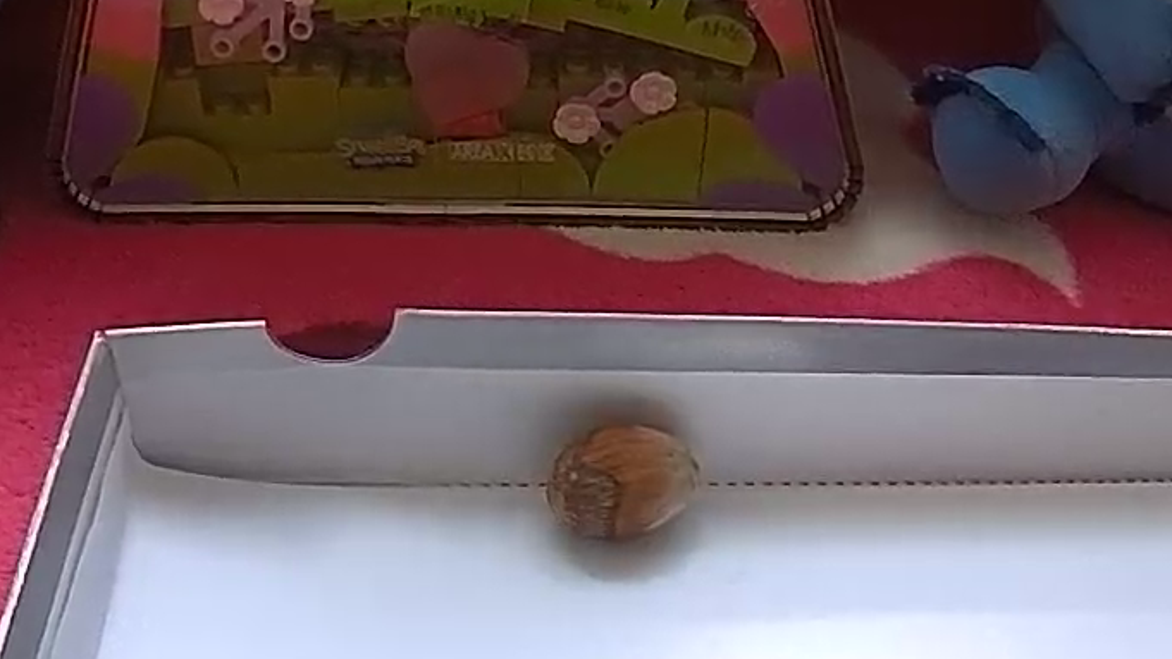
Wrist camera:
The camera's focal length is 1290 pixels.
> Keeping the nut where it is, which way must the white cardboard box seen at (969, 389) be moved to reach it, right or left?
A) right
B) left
B) left
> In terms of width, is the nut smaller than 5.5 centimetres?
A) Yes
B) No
A) Yes
